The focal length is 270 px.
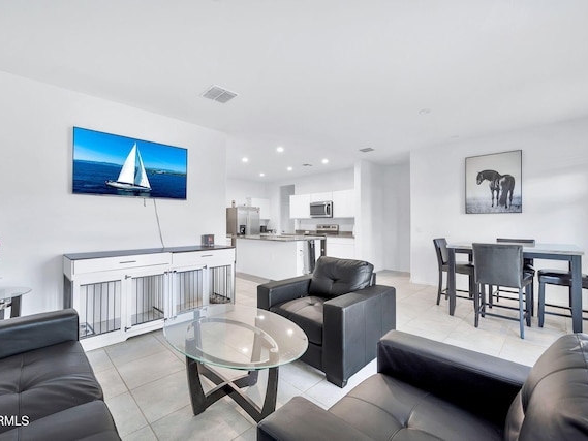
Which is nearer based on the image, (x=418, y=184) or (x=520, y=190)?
(x=520, y=190)

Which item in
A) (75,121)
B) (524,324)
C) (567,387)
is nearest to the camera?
(567,387)

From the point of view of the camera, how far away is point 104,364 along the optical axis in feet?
7.50

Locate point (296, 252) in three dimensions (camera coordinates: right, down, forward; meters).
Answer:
(0.03, 0.60, 5.07)

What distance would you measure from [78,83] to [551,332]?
18.5ft

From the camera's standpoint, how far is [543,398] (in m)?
0.76

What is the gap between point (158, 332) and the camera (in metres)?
3.00

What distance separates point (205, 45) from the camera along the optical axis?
2156mm

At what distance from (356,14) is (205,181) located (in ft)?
9.24

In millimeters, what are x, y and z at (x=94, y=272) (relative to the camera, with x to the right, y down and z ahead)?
(-1902, 491, 2519)

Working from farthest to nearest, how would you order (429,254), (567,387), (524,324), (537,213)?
1. (429,254)
2. (537,213)
3. (524,324)
4. (567,387)

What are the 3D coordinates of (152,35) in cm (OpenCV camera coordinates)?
(-108, -140, 202)

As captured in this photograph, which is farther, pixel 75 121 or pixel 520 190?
pixel 520 190

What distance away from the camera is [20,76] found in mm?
2517

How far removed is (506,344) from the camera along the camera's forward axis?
2.77 metres

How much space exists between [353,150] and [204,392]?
4.61 meters

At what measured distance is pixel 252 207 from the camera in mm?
8094

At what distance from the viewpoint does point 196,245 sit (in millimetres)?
3827

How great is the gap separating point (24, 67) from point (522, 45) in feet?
14.0

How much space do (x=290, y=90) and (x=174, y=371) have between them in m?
2.87

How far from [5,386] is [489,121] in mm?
5266

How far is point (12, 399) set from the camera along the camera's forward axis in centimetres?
111

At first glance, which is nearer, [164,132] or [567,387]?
[567,387]
